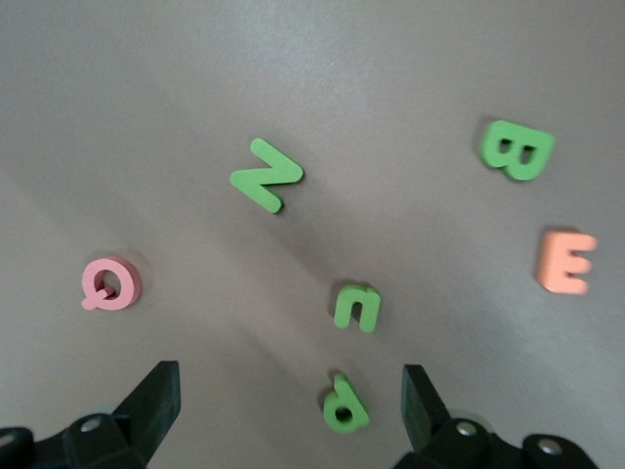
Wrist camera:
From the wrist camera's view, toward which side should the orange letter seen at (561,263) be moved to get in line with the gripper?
Left.
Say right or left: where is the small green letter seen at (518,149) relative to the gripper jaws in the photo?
Right.
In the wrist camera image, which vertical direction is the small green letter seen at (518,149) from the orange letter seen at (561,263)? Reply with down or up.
Up.
